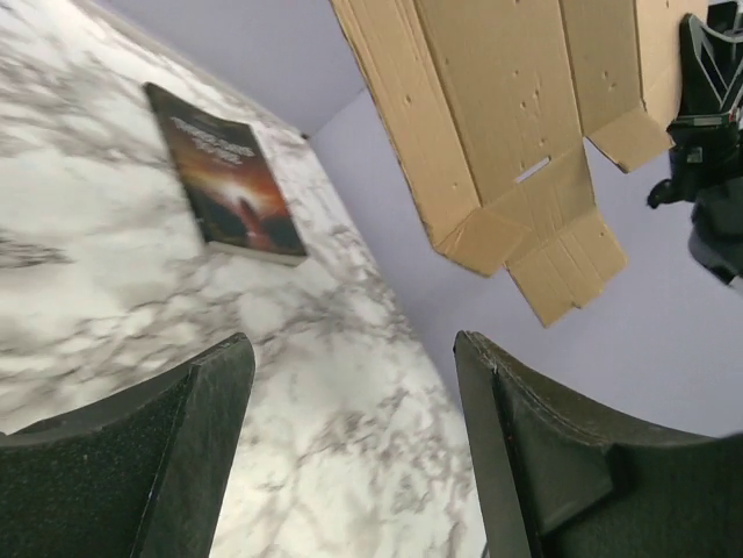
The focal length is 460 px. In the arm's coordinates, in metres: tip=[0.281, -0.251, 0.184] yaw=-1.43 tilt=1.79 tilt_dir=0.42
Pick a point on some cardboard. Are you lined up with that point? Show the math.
Cardboard: at (491, 90)
Where the gripper would land if lowered straight down: (58, 540)
Offset right in the picture ≈ 0.004 m
Offset up in the picture ≈ 0.160 m
Picture right, in the arm's axes = (cos(yaw), sin(yaw)) = (cos(-1.43), sin(-1.43)) = (0.140, -0.990)
Picture up, in the arm's axes = (-sin(yaw), cos(yaw)) = (0.990, 0.140)
Move = offset right × picture right + offset up × picture up = 0.004 × (0.140, -0.990) + 0.160 × (0.990, 0.140) = (0.159, 0.018) m
Target = tip + move = (0.281, -0.251) + (0.159, 0.018) = (0.440, -0.233) m
Distance to move = √(0.159² + 0.018²) = 0.160 m
Lined up (within 0.02 m)? 0.160 ≥ 0.02, so no
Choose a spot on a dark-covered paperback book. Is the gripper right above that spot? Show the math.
Dark-covered paperback book: at (238, 204)
Where the gripper would land if lowered straight down: (58, 540)
Offset right in the picture ≈ -0.026 m (measured parallel to the ground, though from here the point appears right of the landing spot)
Offset up in the picture ≈ 0.347 m
Picture right, in the arm's axes = (cos(yaw), sin(yaw)) = (cos(-1.43), sin(-1.43)) = (0.140, -0.990)
Picture up, in the arm's axes = (-sin(yaw), cos(yaw)) = (0.990, 0.140)
Move = offset right × picture right + offset up × picture up = -0.026 × (0.140, -0.990) + 0.347 × (0.990, 0.140) = (0.340, 0.074) m
Target = tip + move = (0.281, -0.251) + (0.340, 0.074) = (0.621, -0.177) m
Distance to move = √(0.340² + 0.074²) = 0.348 m
Lined up (within 0.02 m)? 0.348 ≥ 0.02, so no
